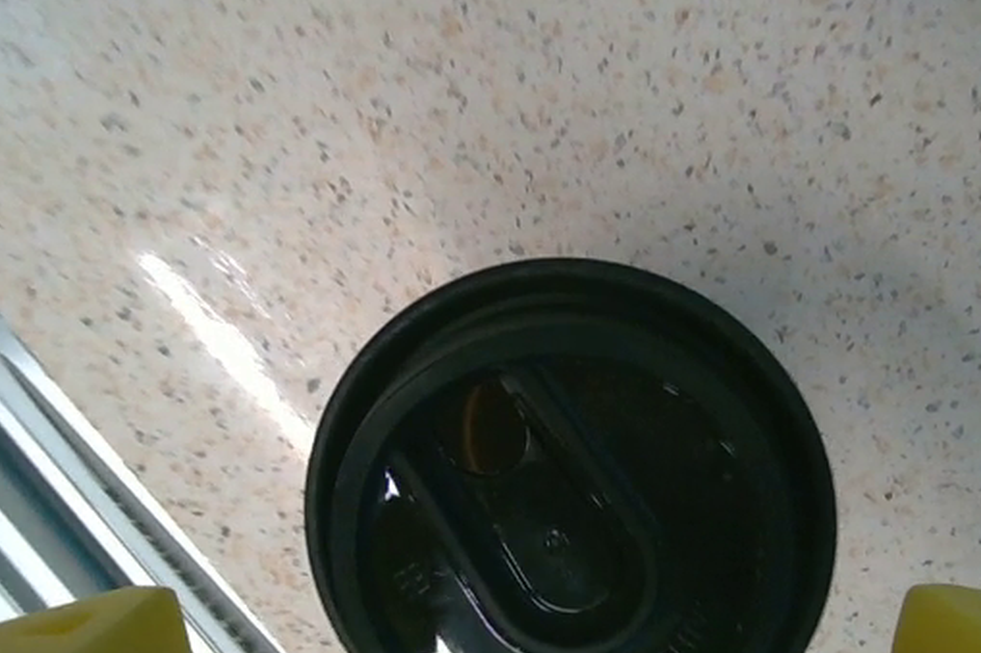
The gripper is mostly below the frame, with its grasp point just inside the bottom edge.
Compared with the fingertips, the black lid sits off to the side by 0.2 inches right.
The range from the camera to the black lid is 4.6 inches.
